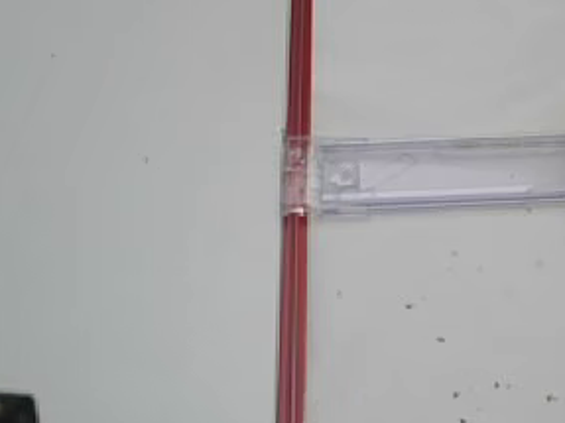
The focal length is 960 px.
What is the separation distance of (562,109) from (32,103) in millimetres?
232

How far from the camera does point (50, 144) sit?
424 millimetres

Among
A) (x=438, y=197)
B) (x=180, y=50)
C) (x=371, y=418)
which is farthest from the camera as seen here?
(x=180, y=50)

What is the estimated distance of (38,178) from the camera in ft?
1.359

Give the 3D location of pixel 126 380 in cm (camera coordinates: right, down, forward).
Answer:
(-5.6, 6.2, 35.7)

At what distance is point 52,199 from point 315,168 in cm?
10.9

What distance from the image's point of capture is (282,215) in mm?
392

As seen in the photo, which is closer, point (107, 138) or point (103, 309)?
point (103, 309)

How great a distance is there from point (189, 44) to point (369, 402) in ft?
0.635

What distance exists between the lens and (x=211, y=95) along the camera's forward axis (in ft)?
1.413

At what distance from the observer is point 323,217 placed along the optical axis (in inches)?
15.36

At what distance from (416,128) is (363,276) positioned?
76mm

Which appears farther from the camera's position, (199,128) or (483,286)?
(199,128)

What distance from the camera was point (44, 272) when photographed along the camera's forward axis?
387mm

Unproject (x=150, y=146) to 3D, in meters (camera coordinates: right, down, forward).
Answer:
(-0.056, -0.028, 0.418)

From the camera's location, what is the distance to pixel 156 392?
35.3 cm

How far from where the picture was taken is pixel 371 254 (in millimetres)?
379

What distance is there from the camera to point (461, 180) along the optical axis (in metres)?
0.395

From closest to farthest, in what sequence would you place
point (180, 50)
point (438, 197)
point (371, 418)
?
point (371, 418), point (438, 197), point (180, 50)

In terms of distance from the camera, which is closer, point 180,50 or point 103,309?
point 103,309

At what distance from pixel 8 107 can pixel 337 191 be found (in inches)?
5.99

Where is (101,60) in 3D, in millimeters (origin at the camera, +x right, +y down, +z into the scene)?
(-81, -69, 449)

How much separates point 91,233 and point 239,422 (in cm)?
10.3
